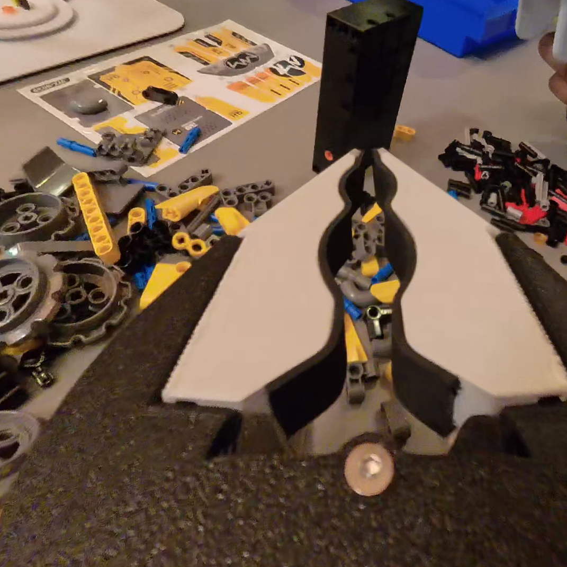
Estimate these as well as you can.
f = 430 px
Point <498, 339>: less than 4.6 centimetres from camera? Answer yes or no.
no

